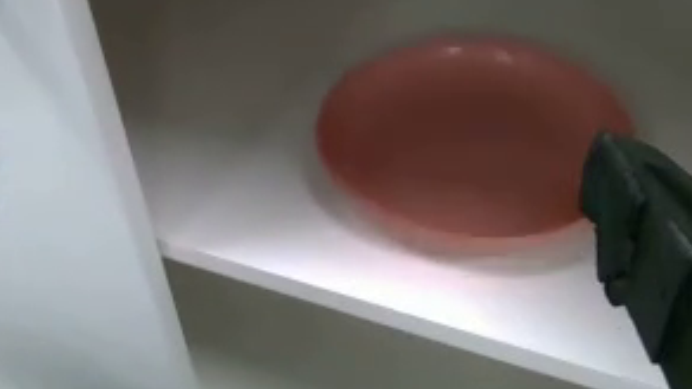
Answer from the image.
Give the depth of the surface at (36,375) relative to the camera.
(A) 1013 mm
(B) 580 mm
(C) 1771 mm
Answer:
(B)
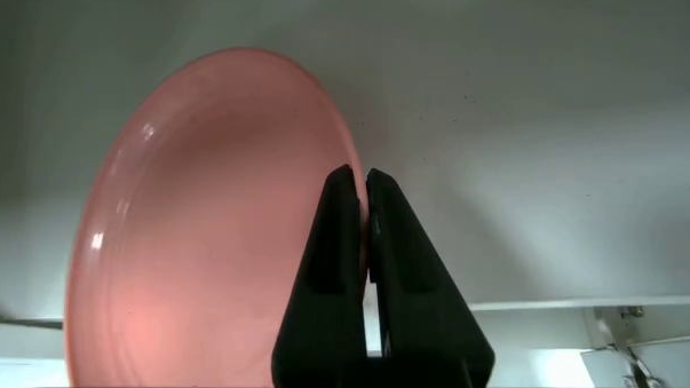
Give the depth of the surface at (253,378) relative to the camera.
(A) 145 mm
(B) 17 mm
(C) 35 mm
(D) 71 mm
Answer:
(A)
